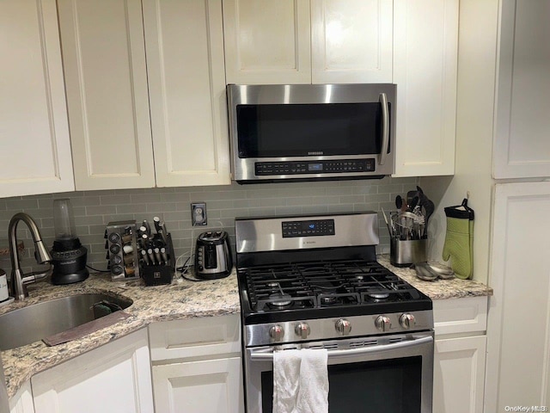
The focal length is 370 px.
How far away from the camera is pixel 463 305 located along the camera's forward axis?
1.61 metres

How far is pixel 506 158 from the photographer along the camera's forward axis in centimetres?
155

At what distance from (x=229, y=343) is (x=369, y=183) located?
1149 mm

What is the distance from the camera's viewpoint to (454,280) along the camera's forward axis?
5.63 ft

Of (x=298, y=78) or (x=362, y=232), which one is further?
(x=362, y=232)

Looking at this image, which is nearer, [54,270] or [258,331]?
[258,331]

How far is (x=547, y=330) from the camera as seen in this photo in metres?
1.68

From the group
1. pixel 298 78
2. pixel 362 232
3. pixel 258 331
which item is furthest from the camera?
pixel 362 232

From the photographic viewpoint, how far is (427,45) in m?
1.74

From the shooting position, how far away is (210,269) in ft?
5.79

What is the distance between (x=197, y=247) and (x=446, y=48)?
150cm

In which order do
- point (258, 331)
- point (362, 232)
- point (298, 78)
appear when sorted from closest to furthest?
point (258, 331)
point (298, 78)
point (362, 232)

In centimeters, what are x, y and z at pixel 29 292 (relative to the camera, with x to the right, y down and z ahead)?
(-111, 39, 169)

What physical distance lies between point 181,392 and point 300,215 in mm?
1008

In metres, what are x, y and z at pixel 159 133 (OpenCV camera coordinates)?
(-0.51, -0.32, 1.64)

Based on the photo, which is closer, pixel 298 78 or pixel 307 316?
pixel 307 316

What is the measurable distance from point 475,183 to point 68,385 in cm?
177

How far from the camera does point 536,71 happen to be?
154cm

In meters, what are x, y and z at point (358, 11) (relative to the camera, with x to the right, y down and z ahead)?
(0.37, -0.87, 1.67)

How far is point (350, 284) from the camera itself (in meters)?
1.65

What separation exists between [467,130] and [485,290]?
71 cm

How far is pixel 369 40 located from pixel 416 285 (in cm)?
113

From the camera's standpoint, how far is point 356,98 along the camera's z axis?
167 cm
